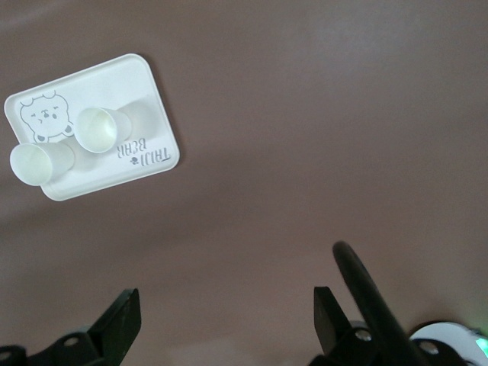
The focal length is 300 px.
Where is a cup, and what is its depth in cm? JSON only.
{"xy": [36, 163], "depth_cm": 51.8}
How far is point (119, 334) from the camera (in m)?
0.124
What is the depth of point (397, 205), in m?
0.569
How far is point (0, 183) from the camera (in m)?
0.619
